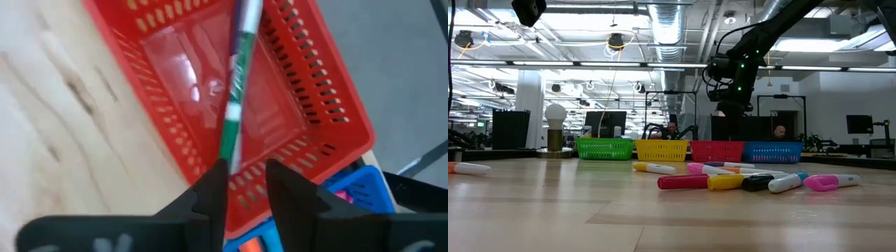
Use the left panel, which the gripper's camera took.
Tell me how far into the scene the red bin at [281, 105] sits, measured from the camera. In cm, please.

Approximately 19 centimetres.

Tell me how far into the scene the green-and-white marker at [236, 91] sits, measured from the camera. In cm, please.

Approximately 16 centimetres.

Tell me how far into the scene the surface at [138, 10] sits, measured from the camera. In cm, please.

Approximately 14 centimetres.

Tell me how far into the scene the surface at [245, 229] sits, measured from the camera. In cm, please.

Approximately 13 centimetres.

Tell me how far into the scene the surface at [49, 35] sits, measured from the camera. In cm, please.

Approximately 16 centimetres.

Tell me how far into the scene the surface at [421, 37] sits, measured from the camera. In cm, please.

Approximately 124 centimetres.

